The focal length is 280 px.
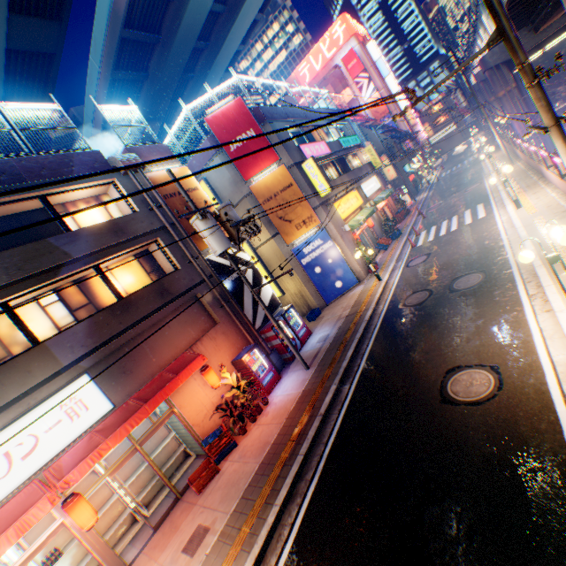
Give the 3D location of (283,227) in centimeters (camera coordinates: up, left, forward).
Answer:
(348, -3, 1783)

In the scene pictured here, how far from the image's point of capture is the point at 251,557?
6.14 m

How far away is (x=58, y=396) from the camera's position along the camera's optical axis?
8492mm

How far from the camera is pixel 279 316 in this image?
15.0 meters

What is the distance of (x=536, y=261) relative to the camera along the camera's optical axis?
9352 millimetres

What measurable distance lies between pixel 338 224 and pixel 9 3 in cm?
2374

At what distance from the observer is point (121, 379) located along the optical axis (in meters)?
9.80

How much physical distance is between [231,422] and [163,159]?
31.5ft

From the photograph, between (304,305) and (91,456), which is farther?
(304,305)

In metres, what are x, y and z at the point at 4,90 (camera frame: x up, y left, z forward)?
(14.37, 20.78, 21.14)

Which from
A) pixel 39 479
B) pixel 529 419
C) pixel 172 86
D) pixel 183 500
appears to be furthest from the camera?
pixel 172 86

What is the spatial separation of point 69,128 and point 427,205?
29.3m

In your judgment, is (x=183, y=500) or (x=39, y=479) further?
(x=183, y=500)

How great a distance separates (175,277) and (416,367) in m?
9.91

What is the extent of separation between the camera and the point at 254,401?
11.5 metres

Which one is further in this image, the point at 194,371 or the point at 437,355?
the point at 194,371

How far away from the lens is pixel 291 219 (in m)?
17.9

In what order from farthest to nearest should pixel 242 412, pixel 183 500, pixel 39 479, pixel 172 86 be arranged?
pixel 172 86
pixel 242 412
pixel 183 500
pixel 39 479

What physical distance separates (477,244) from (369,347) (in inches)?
307

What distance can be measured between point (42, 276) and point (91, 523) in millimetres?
7220

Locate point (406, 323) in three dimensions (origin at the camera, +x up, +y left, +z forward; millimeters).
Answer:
(-1602, -4911, 11266)

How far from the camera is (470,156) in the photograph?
41.4 m

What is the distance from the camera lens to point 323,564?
17.6 feet
